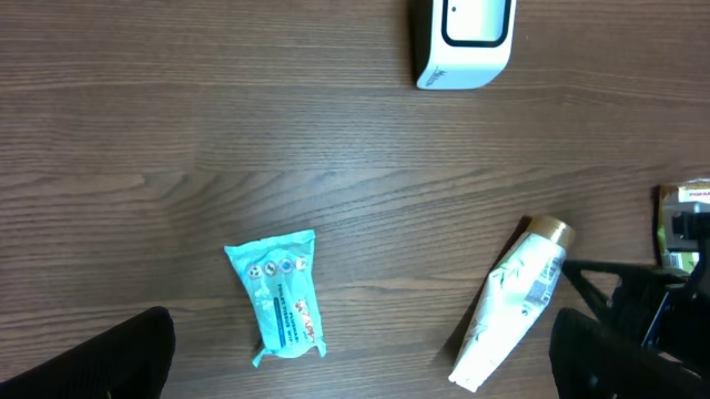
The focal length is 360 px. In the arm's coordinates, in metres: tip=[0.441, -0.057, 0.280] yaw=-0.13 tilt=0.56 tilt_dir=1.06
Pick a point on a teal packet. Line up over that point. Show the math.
Teal packet: at (272, 261)
Going straight down, the gripper lands at: (294, 249)
Offset right in the picture ≈ -0.021 m
Offset up in the picture ≈ -0.011 m
Picture right, in the arm's axes = (cos(yaw), sin(yaw)) = (cos(-0.13), sin(-0.13)) = (0.992, -0.130)
Picture up, in the arm's axes = (-sin(yaw), cos(yaw)) = (0.130, 0.992)
Move = offset right · picture right + offset up · picture up = -0.021 · (0.992, -0.130) + (-0.011) · (0.130, 0.992) = (-0.022, -0.008) m
Goal = tip + move = (0.441, -0.057) + (-0.022, -0.008) = (0.419, -0.065) m
Length of the move = √((-0.022)² + (-0.008)²) = 0.023 m
Lined up already (within 0.02 m)? 0.023 ≥ 0.02, so no
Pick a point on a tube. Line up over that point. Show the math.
Tube: at (521, 282)
Going straight down, the gripper lands at: (294, 249)
Offset right in the picture ≈ 0.243 m
Offset up in the picture ≈ -0.036 m
Picture right, in the arm's axes = (cos(yaw), sin(yaw)) = (cos(-0.13), sin(-0.13)) = (0.992, -0.130)
Picture up, in the arm's axes = (-sin(yaw), cos(yaw)) = (0.130, 0.992)
Move = offset right · picture right + offset up · picture up = 0.243 · (0.992, -0.130) + (-0.036) · (0.130, 0.992) = (0.236, -0.067) m
Goal = tip + move = (0.441, -0.057) + (0.236, -0.067) = (0.677, -0.124) m
Length of the move = √(0.236² + (-0.067)²) = 0.245 m
Lined up already (within 0.02 m)? 0.245 ≥ 0.02, so no
